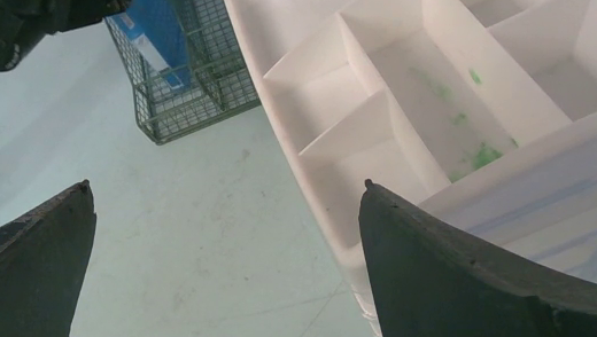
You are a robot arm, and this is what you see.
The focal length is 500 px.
Input: need distance the spot at pixel 440,257 to the spot at pixel 511,237
Measure in cm.
Output: 20.2 centimeters
Input: Depth of the spot at pixel 440,257 from the viewer in cm?
Output: 9.7 centimeters
Input: How far are the spot at pixel 139,98 and the spot at pixel 495,60 from each other in cm?
Output: 49.3 centimeters
Input: Please tell me the depth of the spot at pixel 475,40 as seen from the camera. Measure in cm.
Output: 25.3 centimeters
Input: How far is the spot at pixel 139,98 from where the picture was taken in cm?
Output: 63.1 centimeters
Input: What's the range from the camera to the spot at pixel 188,81 in cm?
Output: 62.4 centimeters
Input: I'd like the distance from the camera to the spot at pixel 338,71. Measure in cm.
Output: 31.3 centimeters
